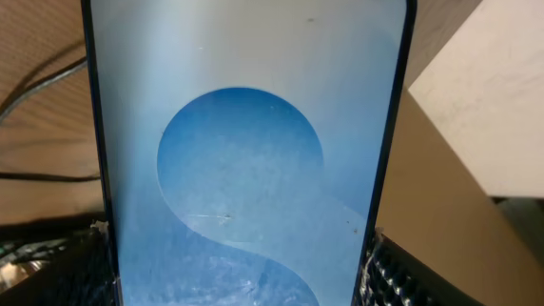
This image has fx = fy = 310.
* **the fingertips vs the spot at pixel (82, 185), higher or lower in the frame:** lower
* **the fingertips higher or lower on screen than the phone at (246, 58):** lower
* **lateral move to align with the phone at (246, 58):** 0.2 cm right
